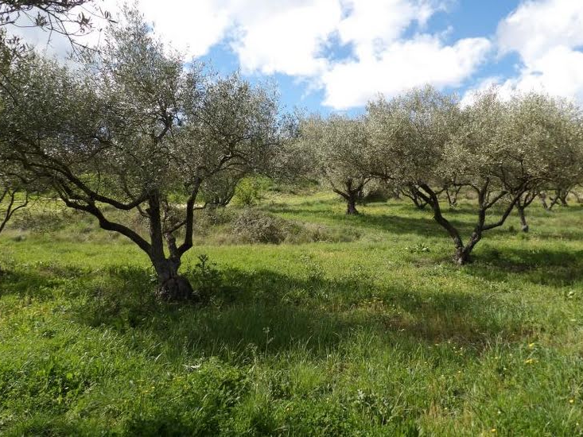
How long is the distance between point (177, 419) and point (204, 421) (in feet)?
1.05

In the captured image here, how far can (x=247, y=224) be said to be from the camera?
81.8 ft

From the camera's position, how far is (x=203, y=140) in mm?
11349

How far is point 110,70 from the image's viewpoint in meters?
10.7

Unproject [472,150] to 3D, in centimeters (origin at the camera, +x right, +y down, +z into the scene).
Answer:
(804, -303, 1737)

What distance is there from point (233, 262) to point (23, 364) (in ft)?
35.1

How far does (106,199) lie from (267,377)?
7.63 m

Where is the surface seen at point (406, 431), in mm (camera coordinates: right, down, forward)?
(1403, 2586, 4762)

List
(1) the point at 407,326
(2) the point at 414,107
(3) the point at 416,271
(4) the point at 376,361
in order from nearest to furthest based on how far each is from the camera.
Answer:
1. (4) the point at 376,361
2. (1) the point at 407,326
3. (3) the point at 416,271
4. (2) the point at 414,107

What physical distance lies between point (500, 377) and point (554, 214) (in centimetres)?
3560

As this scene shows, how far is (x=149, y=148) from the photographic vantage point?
34.4 feet

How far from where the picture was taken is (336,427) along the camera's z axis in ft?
15.9

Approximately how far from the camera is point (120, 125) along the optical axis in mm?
10337

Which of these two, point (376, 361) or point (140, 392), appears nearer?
point (140, 392)

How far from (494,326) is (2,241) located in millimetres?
24892

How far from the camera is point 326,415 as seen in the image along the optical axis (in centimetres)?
507

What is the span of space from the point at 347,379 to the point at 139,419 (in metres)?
2.96

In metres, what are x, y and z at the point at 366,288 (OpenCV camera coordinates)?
(2.35, 2.21, 12.32)

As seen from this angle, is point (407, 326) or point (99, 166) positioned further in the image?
point (99, 166)

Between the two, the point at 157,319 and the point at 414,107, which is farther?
the point at 414,107

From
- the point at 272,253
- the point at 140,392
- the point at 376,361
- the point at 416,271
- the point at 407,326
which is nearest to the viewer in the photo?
the point at 140,392

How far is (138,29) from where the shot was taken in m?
10.9

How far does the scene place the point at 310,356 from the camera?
6.97 metres
